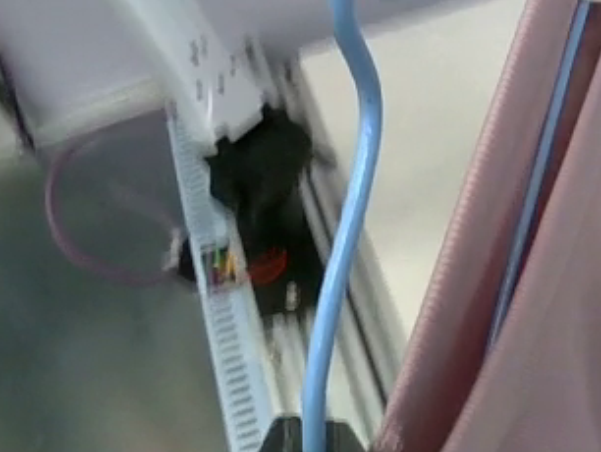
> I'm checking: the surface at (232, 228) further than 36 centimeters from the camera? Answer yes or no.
yes
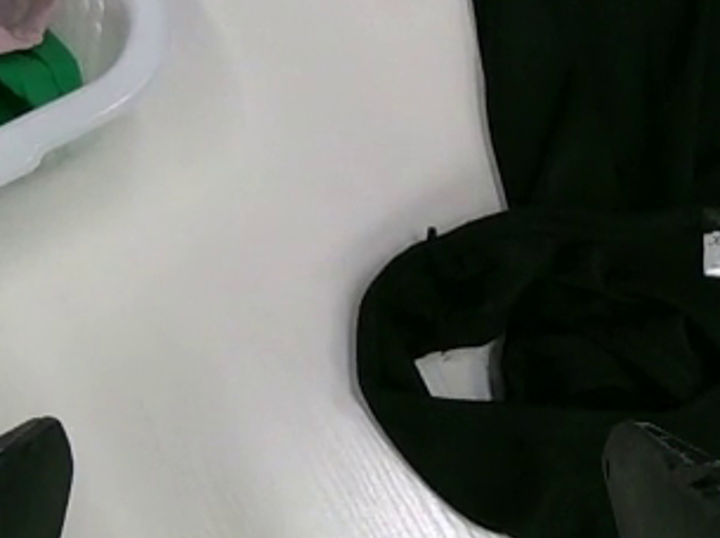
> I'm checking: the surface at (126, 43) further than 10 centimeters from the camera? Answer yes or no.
yes
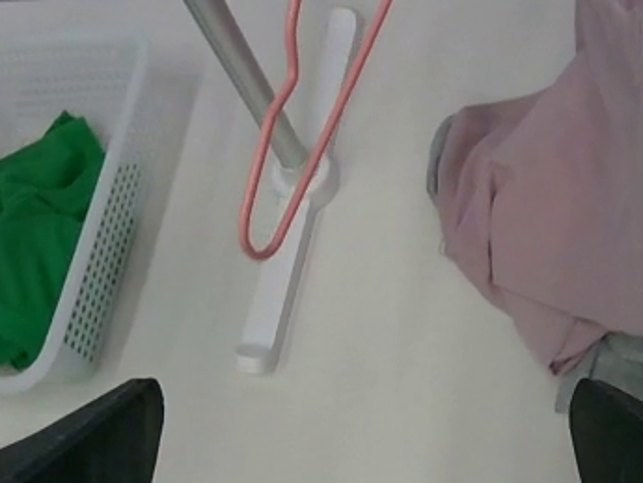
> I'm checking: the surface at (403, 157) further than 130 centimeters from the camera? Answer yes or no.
no
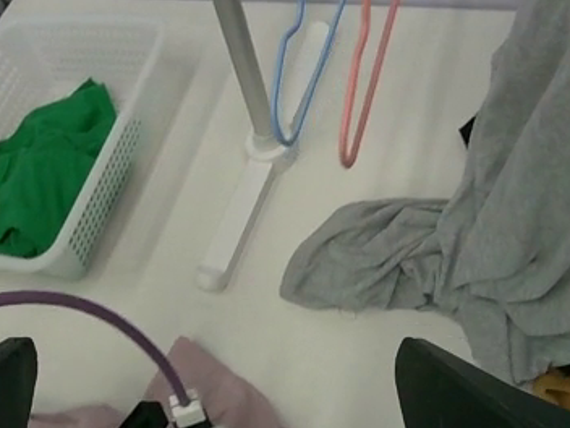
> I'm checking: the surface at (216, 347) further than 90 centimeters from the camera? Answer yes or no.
no
